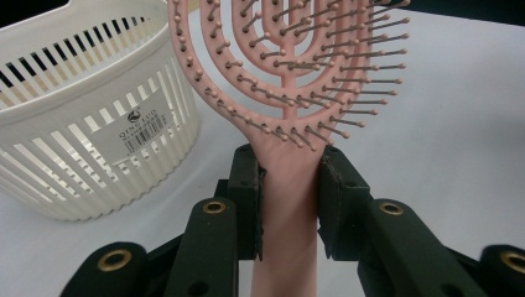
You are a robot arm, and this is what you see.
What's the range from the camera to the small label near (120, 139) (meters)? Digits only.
0.157
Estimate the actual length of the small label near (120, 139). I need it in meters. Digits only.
0.049
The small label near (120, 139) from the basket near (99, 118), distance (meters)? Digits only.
0.019
